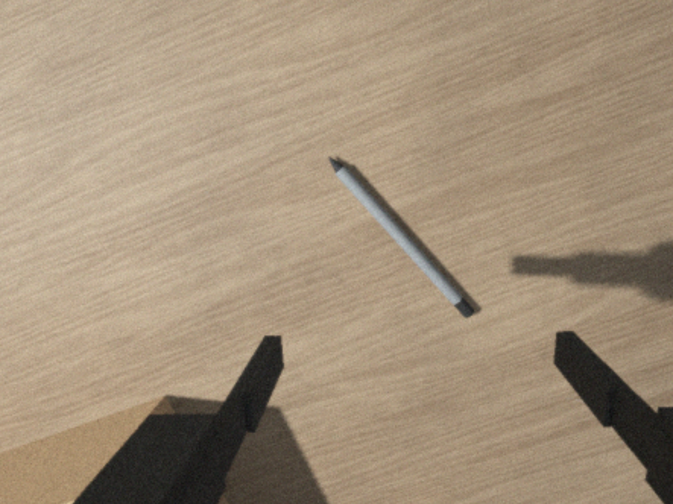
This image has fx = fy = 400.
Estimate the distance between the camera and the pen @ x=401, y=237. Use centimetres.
roughly 20.8 centimeters
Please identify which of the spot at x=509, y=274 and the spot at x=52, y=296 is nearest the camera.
the spot at x=509, y=274
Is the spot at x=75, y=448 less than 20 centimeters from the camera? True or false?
false
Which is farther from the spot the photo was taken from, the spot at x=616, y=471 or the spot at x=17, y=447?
the spot at x=17, y=447
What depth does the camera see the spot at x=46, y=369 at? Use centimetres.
roughly 26.3 centimeters
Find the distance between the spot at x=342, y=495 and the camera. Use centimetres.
roughly 26.6 centimeters
